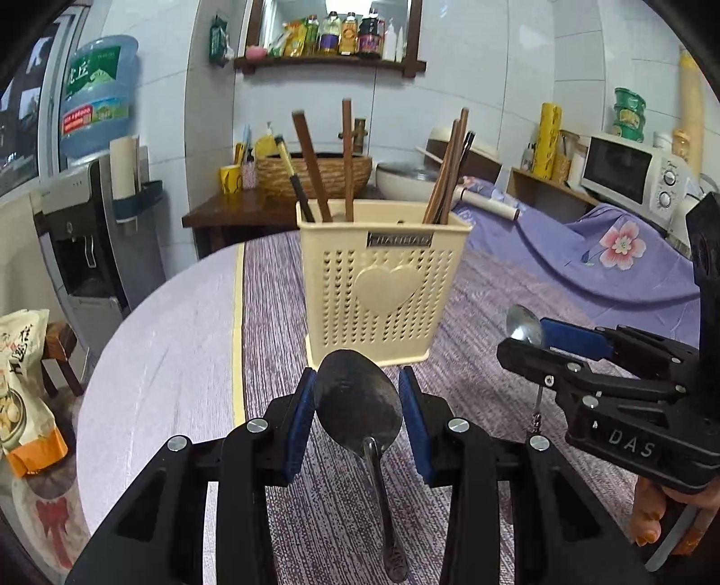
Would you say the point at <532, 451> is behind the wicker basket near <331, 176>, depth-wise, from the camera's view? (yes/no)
No.
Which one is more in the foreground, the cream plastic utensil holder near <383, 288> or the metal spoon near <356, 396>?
The metal spoon is closer.
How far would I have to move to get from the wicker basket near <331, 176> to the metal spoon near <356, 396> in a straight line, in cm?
They're about 72.3 cm apart.
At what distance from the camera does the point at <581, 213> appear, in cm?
Roughly 78.7 cm from the viewpoint.
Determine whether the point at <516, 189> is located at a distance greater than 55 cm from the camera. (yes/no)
Yes.
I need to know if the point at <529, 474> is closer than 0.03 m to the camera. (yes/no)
No.
